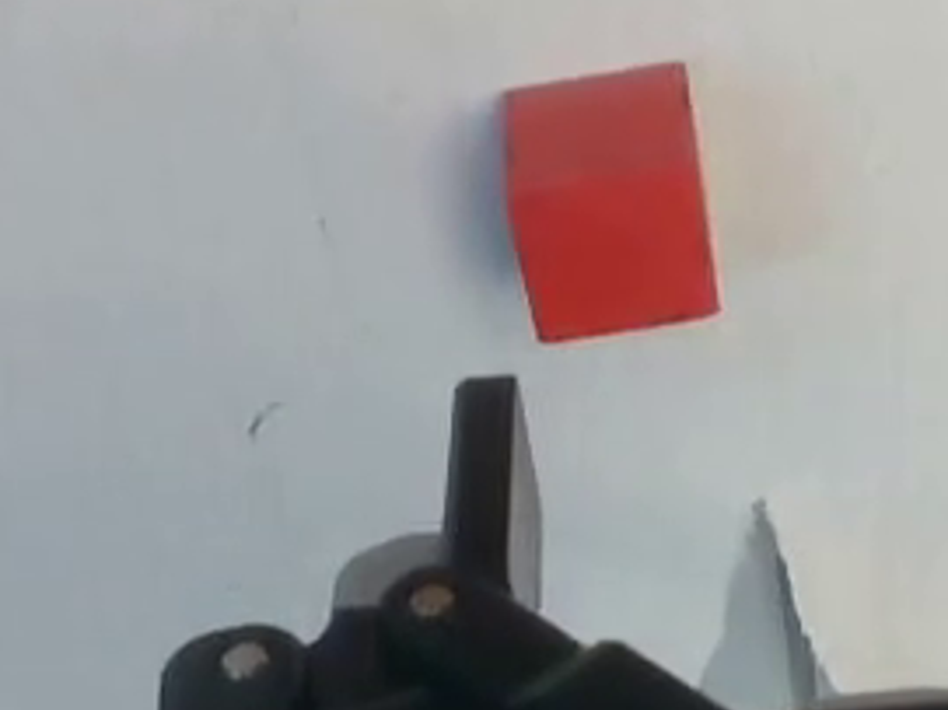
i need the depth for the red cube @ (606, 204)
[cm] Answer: Roughly 53.6 cm.
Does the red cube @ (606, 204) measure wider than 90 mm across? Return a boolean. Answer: False
